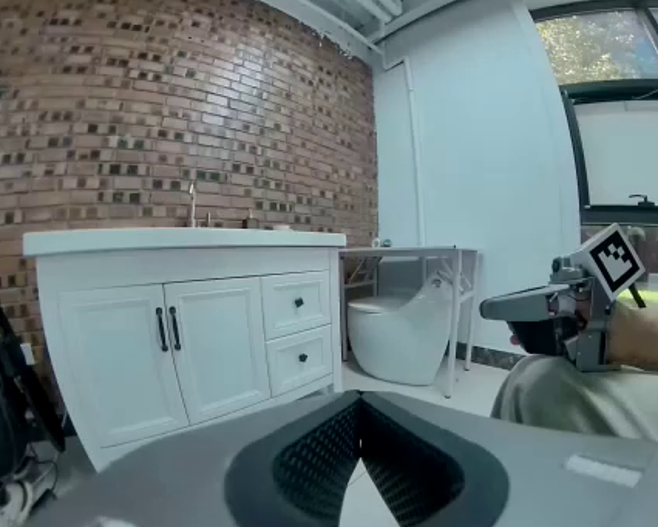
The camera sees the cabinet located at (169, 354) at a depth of 58.3 cm.
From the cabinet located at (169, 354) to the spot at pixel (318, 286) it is 56.3 cm.
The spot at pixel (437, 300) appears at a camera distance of 104.3 cm.
